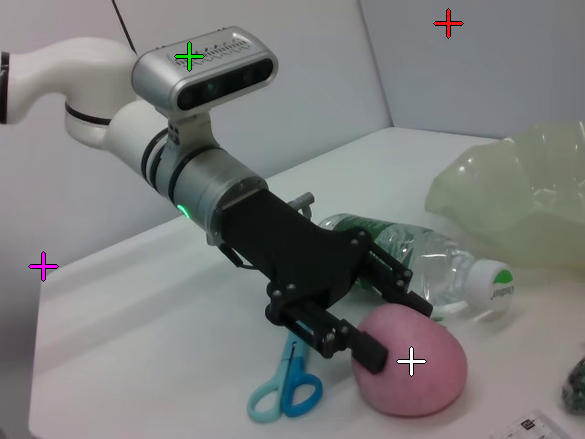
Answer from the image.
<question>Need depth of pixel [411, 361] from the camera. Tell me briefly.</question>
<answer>About 30.5 centimetres.</answer>
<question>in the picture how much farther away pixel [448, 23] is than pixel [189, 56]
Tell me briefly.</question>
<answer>Just about 37.2 centimetres.</answer>
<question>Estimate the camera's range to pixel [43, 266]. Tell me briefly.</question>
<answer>About 80.0 centimetres.</answer>
